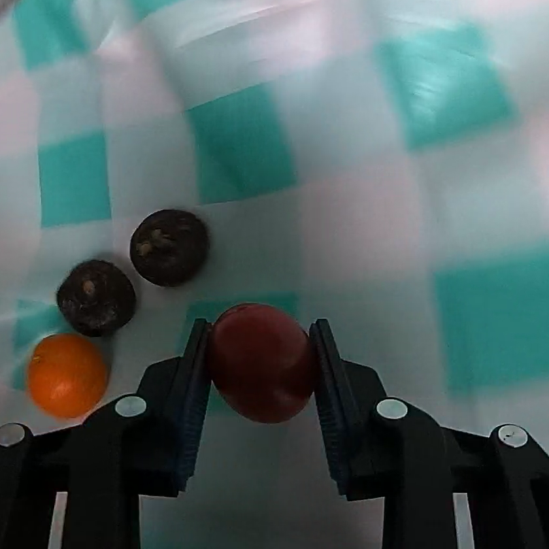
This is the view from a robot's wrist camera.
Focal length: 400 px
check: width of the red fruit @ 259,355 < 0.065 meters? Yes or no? Yes
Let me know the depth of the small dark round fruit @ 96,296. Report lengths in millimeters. 193 millimeters
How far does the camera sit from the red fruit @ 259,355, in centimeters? 10.5 centimeters
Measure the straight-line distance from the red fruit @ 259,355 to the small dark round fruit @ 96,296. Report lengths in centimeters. 12.1 centimeters
